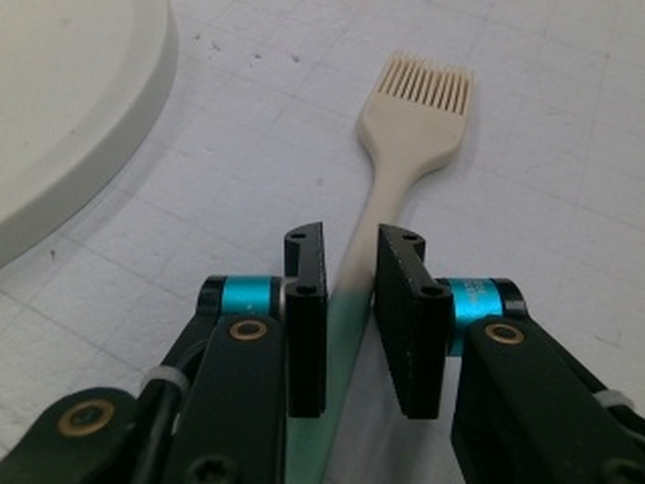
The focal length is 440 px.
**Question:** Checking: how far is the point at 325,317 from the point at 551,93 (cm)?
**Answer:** 14 cm

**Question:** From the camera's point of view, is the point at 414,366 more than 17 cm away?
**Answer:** no

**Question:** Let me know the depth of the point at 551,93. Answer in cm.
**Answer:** 16 cm

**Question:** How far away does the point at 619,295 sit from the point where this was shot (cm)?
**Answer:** 12 cm

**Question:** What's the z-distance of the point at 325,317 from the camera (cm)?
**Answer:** 7 cm

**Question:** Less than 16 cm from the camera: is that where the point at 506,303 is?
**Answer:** yes

